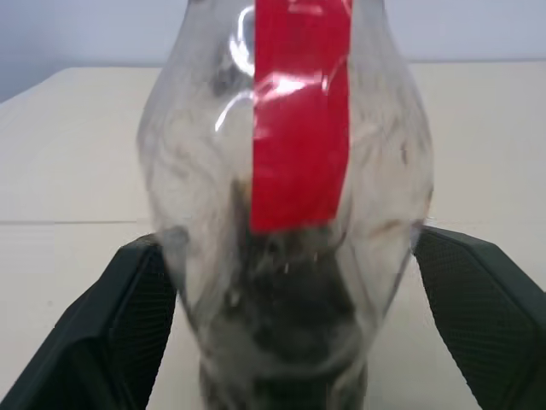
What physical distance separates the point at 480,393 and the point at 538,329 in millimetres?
19

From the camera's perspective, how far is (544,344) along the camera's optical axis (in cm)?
5.7

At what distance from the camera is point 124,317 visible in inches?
2.50

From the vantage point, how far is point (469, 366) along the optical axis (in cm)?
7.1

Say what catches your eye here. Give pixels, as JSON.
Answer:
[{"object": "bottle", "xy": [290, 214]}]

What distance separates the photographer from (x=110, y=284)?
0.217 feet

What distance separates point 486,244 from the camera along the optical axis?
0.075 m

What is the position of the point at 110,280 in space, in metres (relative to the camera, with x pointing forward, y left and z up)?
(0.067, 0.032, -0.015)

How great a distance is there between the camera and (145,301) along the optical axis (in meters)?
0.071

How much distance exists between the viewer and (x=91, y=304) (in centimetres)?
6.1

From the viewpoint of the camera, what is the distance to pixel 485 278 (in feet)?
0.224

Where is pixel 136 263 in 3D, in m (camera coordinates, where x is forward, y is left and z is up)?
(0.070, 0.028, -0.012)
